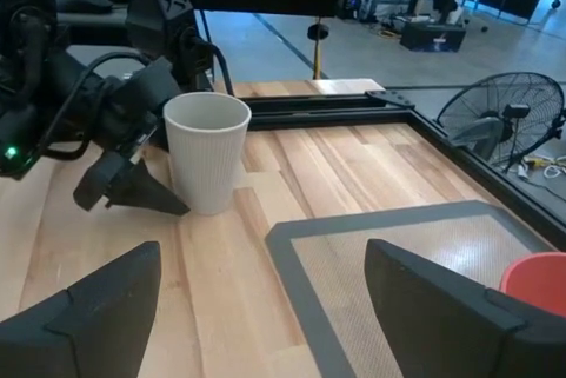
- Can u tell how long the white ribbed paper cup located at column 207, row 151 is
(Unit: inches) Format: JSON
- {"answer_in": 5.0}
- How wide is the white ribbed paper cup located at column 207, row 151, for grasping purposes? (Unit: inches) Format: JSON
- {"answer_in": 2.7}
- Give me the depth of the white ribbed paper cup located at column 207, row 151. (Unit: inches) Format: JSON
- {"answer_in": 14.0}
